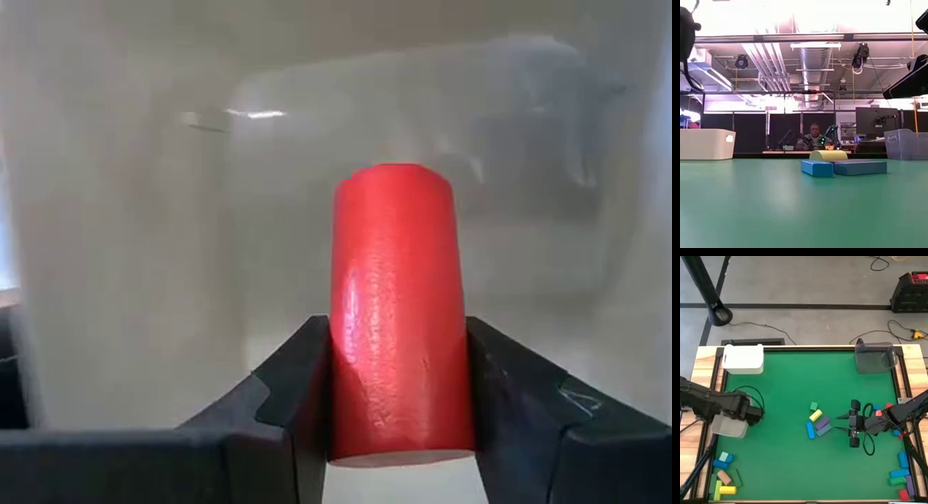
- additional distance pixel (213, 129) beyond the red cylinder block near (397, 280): 4 inches
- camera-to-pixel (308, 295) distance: 7 inches
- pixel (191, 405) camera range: 7 inches
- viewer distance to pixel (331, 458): 3 inches
